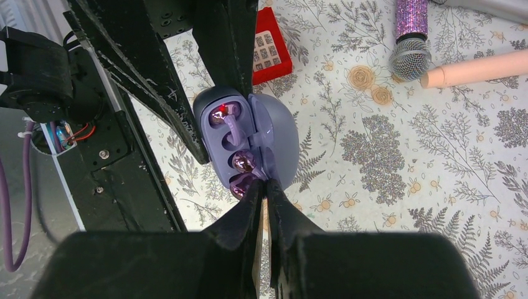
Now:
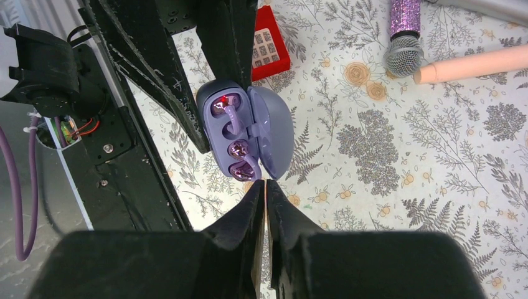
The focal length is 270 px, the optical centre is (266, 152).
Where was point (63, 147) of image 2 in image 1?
[58, 153]
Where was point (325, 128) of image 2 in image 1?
[329, 134]
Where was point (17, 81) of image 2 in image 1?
[6, 87]
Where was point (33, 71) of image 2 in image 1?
[23, 75]
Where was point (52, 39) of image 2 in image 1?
[45, 42]
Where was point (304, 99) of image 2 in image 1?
[306, 104]
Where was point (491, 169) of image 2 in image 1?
[502, 177]
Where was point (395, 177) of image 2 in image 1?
[401, 185]
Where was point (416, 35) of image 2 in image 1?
[424, 38]
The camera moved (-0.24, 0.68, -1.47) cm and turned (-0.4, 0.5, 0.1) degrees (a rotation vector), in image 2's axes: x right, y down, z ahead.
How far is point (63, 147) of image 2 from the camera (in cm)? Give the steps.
In image 1: (58, 153)
Lens distortion: small
With the camera's turn undone = (58, 153) rotated by (0.4, -0.5, -0.1) degrees = (54, 151)
Shift in x = 54 - 63 = -9 px, too small to triangulate
Depth: about 42.8 cm
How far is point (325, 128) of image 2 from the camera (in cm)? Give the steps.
In image 1: (329, 134)
Lens distortion: small
With the camera's turn undone = (329, 134) rotated by (0.4, -0.5, -0.1) degrees = (327, 132)
Shift in y = 132 - 128 = 4 px, too small to triangulate
Depth: about 41.5 cm
